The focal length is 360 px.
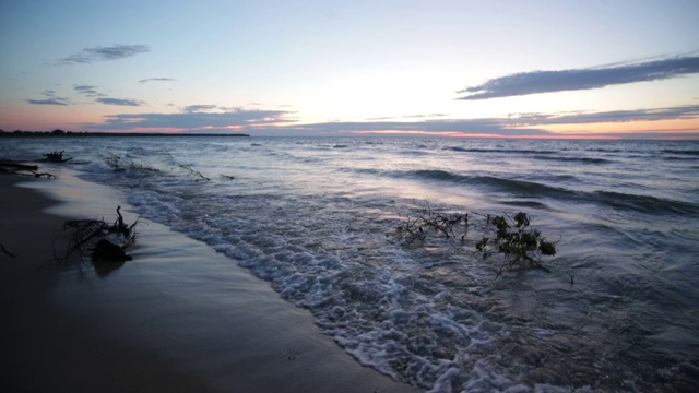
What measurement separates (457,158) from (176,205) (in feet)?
88.1

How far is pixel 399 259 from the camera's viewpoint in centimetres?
614

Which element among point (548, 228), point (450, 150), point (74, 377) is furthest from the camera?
point (450, 150)

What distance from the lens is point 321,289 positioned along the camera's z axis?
16.2 ft

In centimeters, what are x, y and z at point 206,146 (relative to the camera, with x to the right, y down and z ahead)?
(-2168, -756, 5447)

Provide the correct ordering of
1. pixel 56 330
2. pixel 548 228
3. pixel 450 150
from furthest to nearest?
1. pixel 450 150
2. pixel 548 228
3. pixel 56 330

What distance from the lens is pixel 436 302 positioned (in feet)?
14.9

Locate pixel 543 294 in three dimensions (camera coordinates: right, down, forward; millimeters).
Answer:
(2654, 1338, 4902)

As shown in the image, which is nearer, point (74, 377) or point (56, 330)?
point (74, 377)

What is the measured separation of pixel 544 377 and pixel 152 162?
27.7m

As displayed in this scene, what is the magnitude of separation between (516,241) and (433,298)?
2473mm

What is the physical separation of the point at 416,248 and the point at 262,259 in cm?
285

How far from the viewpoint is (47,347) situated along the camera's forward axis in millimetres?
3115

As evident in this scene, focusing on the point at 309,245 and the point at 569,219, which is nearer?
the point at 309,245

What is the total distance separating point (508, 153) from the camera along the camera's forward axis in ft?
130

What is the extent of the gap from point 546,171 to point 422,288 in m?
19.3

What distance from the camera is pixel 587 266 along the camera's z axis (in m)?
5.93

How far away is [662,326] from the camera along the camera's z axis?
4.09 meters

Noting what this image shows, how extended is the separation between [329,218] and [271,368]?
590cm

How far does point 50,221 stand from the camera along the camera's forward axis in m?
7.66

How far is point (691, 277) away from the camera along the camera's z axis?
551 centimetres

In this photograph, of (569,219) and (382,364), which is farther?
(569,219)

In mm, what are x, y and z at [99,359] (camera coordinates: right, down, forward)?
(-2110, 1380, 3027)
